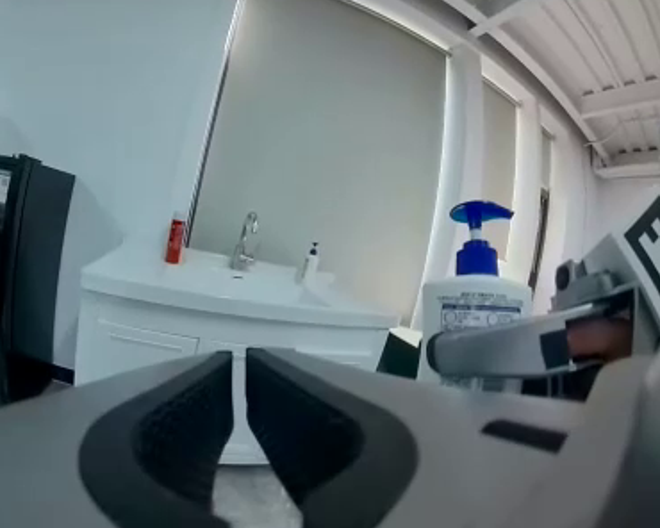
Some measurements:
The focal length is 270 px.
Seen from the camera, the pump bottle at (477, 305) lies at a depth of 0.173 m.
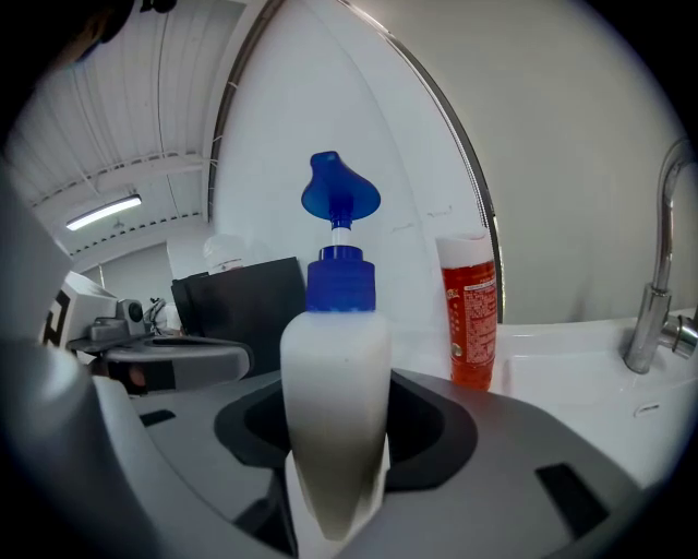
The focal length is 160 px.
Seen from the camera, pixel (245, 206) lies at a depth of 0.843 m.
